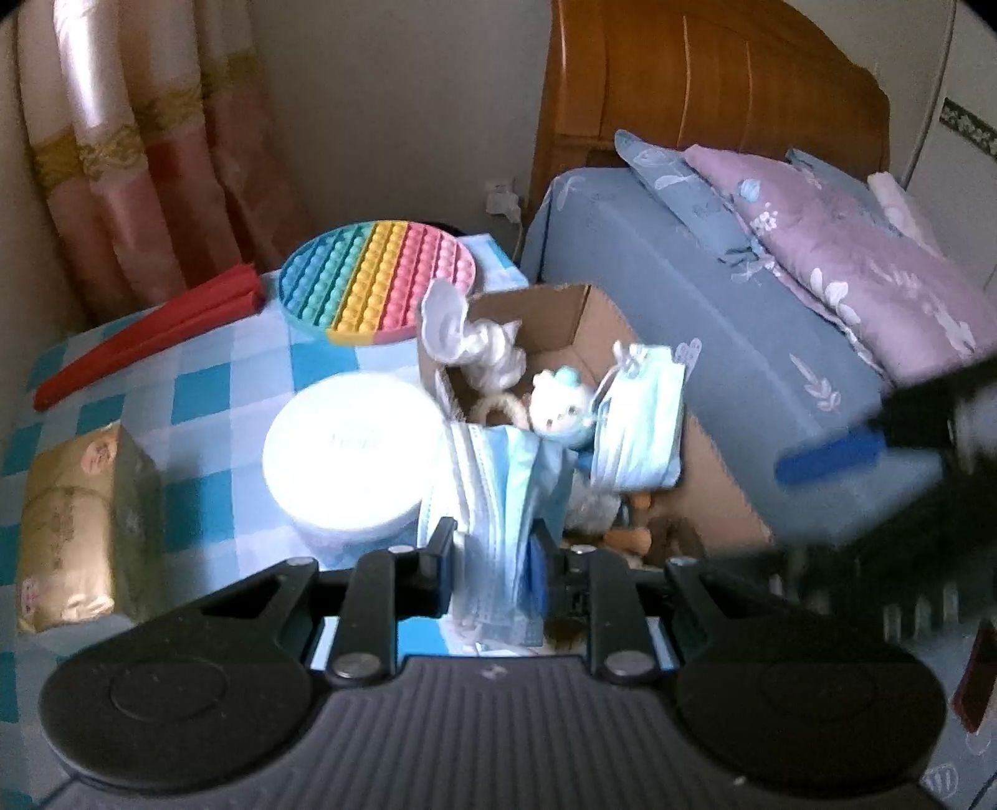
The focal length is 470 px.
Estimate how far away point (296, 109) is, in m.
0.777
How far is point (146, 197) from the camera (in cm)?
35.2
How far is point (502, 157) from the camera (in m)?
1.051
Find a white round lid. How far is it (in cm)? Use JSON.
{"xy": [351, 448], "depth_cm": 20.8}
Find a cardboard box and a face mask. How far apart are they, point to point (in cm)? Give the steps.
Cardboard box: pixel (572, 324), depth ≈ 35.7 cm
Face mask: pixel (496, 479), depth ≈ 14.0 cm
Gap in the image plane ≈ 11.0 cm
Depth gap = 35.7 - 14.0 = 21.7 cm
Total distance = sqrt(gap in the image plane^2 + depth gap^2) = sqrt(11.0^2 + 21.7^2) = 24.3 cm
